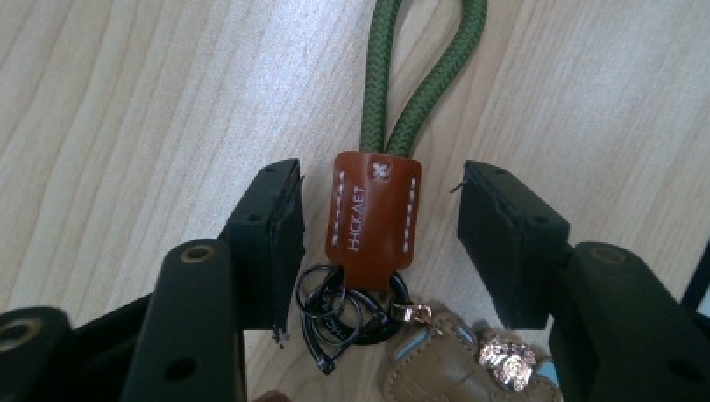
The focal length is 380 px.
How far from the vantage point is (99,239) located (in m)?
0.12

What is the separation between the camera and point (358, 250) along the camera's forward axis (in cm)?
11.2

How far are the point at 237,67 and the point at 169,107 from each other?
0.082 feet

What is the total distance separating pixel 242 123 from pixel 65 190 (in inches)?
2.37

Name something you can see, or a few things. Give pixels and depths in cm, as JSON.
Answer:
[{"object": "keychain", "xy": [372, 218], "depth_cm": 11.1}]

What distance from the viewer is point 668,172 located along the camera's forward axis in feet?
0.40

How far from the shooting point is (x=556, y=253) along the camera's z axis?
0.07 m

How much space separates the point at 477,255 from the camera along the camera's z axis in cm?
9.5

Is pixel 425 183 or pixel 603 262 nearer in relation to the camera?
pixel 603 262

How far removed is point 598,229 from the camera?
0.12 m

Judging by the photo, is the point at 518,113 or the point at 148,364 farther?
the point at 518,113

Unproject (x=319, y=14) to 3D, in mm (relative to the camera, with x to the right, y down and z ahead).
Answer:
(-11, -58, 119)

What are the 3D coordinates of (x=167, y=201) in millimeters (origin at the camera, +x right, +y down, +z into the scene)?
(-60, 0, 121)

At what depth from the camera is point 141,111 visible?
0.392 ft

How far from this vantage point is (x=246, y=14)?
118 mm

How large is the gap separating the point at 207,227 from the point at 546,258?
0.10m

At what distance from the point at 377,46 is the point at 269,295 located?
3.14 inches

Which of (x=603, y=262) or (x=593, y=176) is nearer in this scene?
(x=603, y=262)
